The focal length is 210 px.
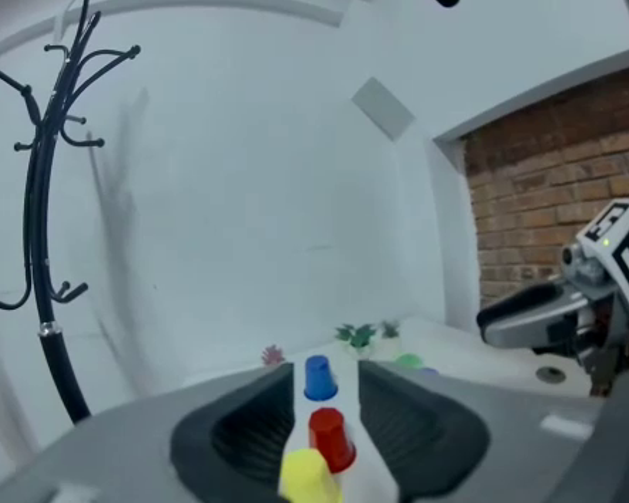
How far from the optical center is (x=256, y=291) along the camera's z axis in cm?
57.6

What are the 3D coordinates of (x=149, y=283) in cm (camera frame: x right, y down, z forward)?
(-42.8, 8.0, 47.6)

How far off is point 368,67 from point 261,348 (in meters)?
1.161

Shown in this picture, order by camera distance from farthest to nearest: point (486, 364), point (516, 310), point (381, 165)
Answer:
point (381, 165)
point (486, 364)
point (516, 310)

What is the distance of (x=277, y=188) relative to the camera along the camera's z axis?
24.17 inches

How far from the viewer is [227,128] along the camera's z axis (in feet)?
1.862

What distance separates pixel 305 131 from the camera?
656 millimetres

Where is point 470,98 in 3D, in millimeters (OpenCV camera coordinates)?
(470, -469, 485)

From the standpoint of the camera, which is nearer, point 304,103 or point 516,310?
point 516,310

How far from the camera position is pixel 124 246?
1.492 feet

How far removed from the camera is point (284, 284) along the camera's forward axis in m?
0.605

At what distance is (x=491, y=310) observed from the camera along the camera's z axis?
0.202m

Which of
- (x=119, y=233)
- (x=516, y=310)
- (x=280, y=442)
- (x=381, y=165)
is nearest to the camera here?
(x=280, y=442)

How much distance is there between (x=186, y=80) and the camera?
51.8 centimetres

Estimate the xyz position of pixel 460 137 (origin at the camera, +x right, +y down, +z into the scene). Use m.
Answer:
(0.562, -0.448, 0.680)

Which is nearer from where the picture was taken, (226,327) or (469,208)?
(226,327)

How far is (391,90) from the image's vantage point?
0.619 metres

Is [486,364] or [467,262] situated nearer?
[486,364]

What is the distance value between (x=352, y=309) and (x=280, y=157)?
0.532 m

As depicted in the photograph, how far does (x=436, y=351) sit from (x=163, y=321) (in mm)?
715

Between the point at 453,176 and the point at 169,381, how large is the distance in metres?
1.130

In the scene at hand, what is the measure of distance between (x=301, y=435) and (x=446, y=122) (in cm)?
90.8

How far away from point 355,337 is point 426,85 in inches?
34.15
